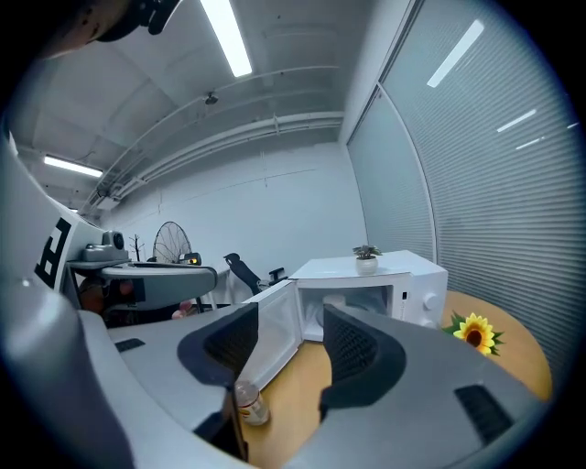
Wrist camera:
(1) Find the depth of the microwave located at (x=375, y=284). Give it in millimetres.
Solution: about 321 millimetres
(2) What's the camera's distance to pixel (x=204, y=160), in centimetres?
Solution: about 220 centimetres
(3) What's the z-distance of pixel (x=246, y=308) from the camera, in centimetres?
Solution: about 10 centimetres
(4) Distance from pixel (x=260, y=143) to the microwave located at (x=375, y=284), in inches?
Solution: about 105 inches
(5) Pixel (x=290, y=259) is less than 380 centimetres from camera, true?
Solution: yes
